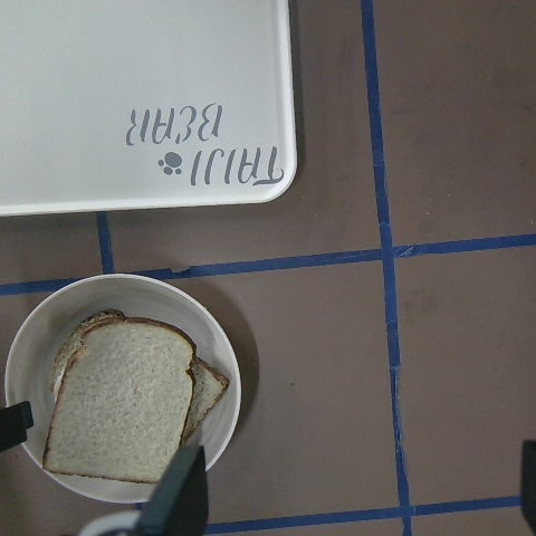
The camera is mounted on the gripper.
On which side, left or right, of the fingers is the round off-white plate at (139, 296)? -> left
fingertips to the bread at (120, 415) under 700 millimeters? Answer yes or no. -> yes
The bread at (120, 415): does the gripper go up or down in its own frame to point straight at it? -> down
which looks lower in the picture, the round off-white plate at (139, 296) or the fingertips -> the fingertips
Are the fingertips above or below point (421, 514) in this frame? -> above
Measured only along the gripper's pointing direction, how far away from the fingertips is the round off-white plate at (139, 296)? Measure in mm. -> around 293 millimeters
